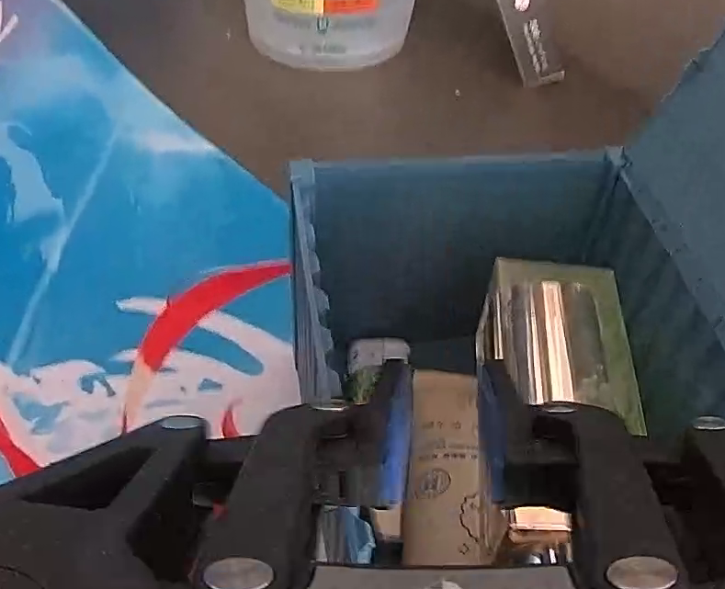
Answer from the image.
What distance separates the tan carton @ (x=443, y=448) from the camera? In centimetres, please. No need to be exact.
23 centimetres.
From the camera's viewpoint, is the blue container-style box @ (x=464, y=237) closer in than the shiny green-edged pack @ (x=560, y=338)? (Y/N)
N.
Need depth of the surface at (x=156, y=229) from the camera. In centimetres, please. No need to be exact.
32 centimetres.
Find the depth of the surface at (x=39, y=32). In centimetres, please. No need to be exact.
41 centimetres.
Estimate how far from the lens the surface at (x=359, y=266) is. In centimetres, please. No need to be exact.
24 centimetres.
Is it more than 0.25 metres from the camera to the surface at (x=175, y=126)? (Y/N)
Y.
